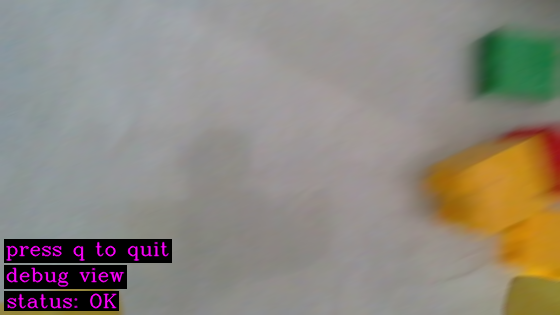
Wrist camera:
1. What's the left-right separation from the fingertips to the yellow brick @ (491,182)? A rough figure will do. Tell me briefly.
My estimate is 77 millimetres right.
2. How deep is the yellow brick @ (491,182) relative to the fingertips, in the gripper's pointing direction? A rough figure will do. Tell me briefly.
About 73 millimetres along the axis.
